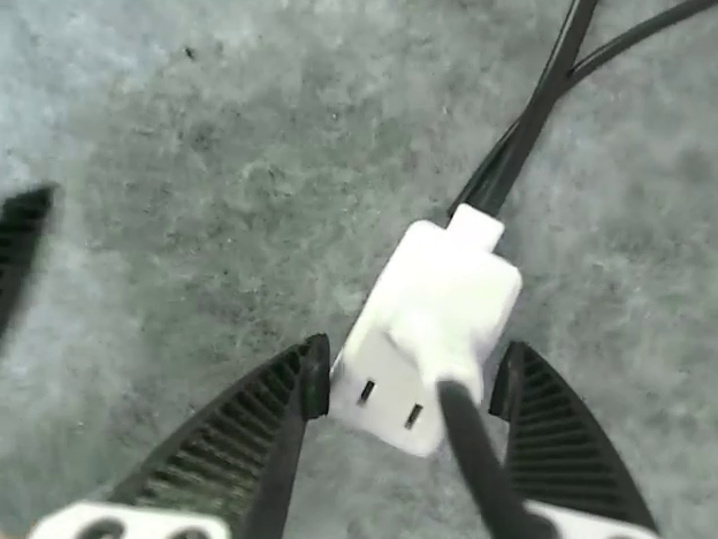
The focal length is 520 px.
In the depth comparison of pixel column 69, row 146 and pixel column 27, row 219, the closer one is pixel column 27, row 219.
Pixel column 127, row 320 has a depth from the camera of six inches.
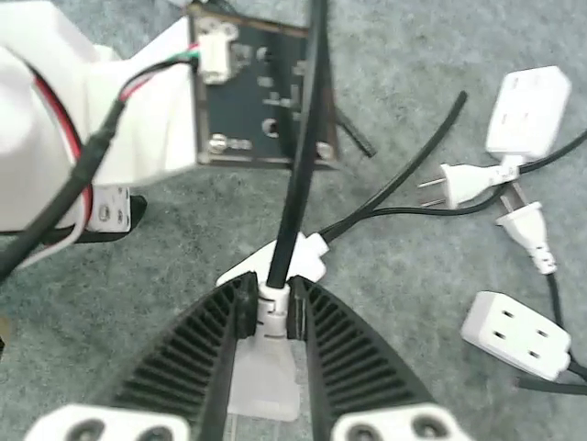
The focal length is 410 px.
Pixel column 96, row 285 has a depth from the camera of eight inches.
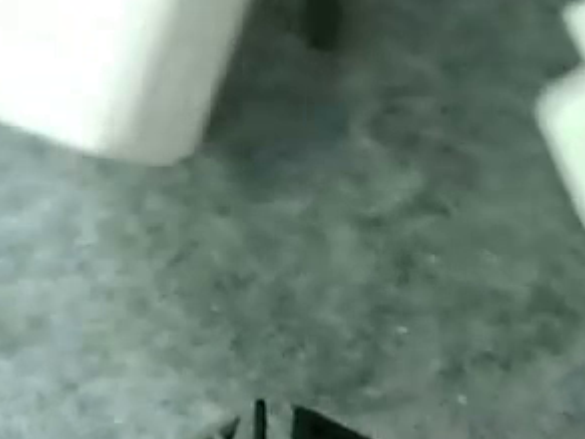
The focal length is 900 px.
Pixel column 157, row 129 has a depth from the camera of four inches.
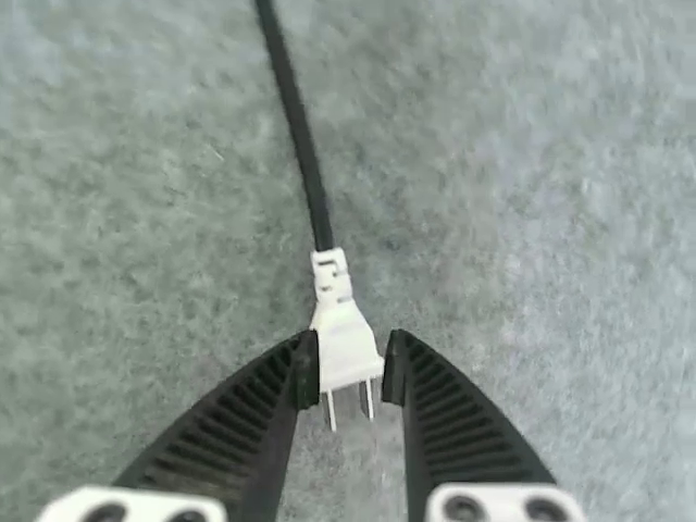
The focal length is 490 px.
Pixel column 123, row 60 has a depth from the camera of five inches.
